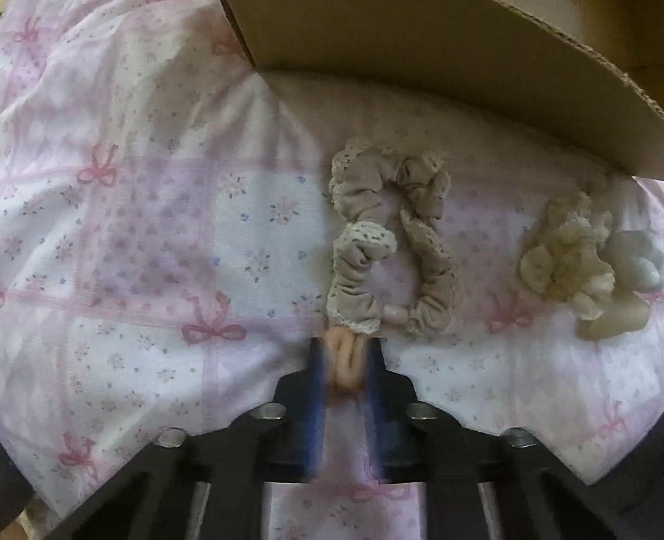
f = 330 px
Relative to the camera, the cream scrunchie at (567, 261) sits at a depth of 0.12 m.
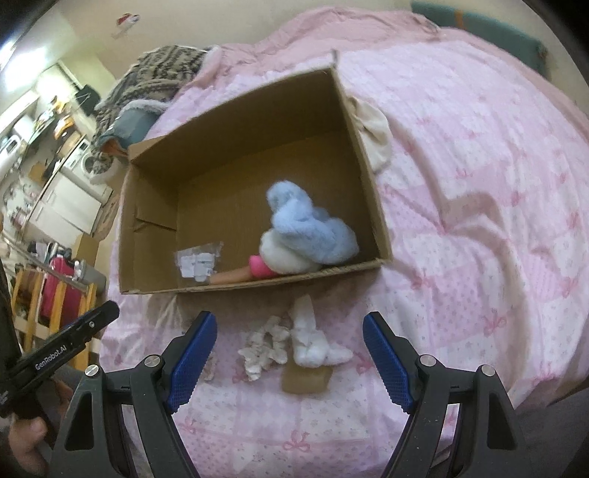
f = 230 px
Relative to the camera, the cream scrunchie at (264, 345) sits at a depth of 0.19 m.
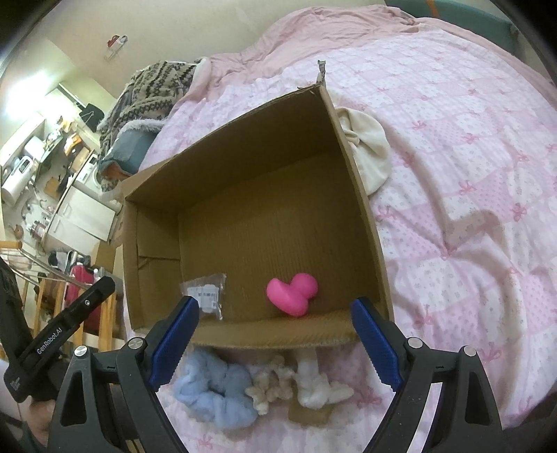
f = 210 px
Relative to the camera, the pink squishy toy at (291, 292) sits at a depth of 0.20 m.
